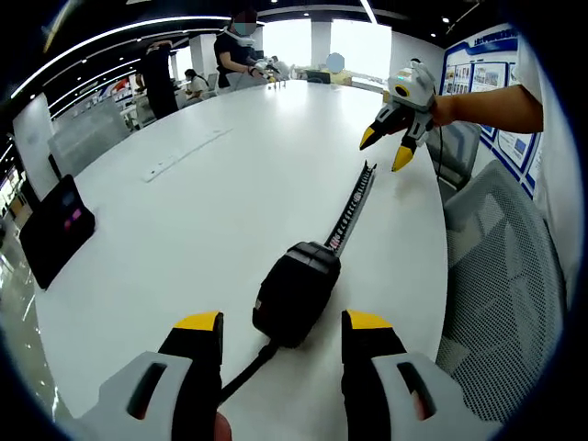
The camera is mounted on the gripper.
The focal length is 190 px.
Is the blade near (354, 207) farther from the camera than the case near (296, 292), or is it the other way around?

The blade sits farther back.

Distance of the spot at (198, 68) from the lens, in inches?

140.6 in or so.

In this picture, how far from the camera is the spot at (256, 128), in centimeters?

Estimated at 52.9 cm.

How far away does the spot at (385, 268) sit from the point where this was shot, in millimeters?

Looks like 218 mm.

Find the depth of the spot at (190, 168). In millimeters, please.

Close to 375 mm.

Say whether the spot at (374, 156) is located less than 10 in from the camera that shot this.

no

